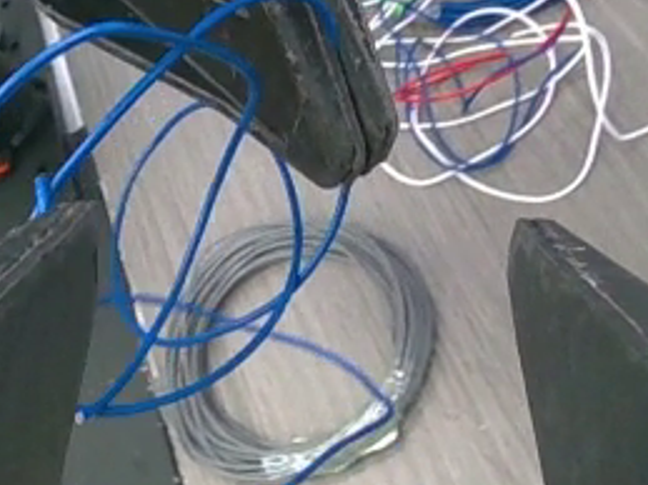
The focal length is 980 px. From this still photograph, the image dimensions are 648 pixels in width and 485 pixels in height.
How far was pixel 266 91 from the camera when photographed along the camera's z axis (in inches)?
7.45

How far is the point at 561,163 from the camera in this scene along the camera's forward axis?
1.352 ft

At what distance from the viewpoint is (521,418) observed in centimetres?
37.8

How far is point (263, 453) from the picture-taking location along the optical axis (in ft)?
1.334

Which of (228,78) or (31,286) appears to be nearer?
(31,286)

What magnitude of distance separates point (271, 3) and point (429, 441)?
0.251 meters

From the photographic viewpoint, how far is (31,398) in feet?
0.390

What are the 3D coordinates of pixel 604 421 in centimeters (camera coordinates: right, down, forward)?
(2.9, 1.8, 10.5)

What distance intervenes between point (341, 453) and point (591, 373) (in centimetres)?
29.4

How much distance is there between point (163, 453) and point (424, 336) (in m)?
0.125

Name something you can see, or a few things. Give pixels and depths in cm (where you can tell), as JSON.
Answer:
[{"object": "dark grey coil", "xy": [296, 348], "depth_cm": 42.9}, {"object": "blue cable", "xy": [118, 233]}]

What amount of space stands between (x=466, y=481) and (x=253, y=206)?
164mm

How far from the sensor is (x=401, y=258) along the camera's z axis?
1.398 ft

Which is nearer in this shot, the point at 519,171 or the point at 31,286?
the point at 31,286

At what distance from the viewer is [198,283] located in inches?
17.81

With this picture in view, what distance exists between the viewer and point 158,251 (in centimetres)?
48.2

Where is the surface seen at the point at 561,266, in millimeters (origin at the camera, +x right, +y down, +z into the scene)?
(29, 3, 121)
